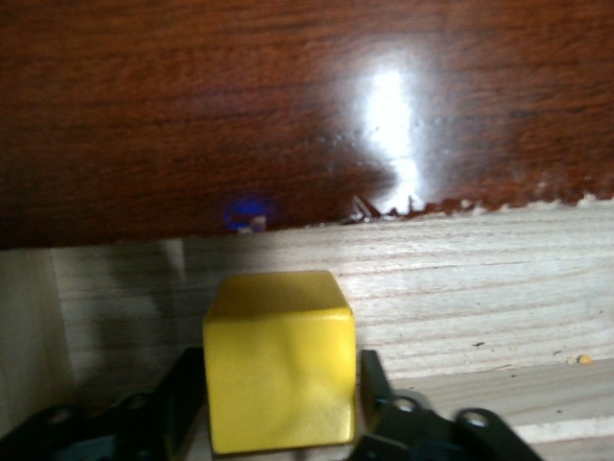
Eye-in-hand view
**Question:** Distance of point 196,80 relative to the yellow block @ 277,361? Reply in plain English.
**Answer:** Just about 9.0 cm.

